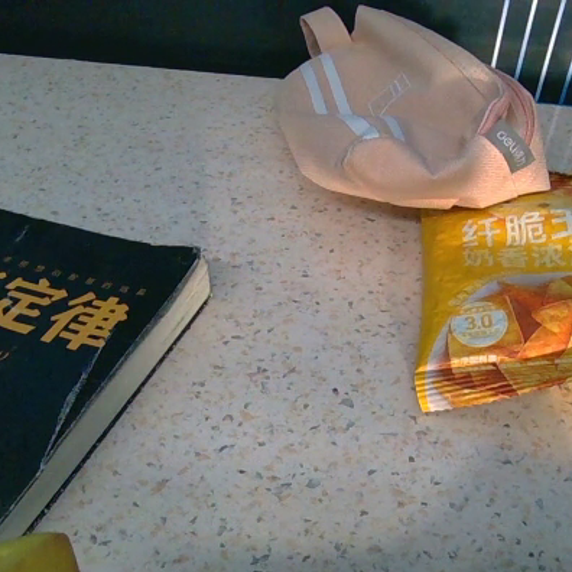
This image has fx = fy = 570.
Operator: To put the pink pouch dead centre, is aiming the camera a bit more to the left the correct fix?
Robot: no
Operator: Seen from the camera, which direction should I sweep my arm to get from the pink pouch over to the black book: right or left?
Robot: left
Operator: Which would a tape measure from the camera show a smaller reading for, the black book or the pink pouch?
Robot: the black book
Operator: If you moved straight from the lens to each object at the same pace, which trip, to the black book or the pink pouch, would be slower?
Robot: the pink pouch
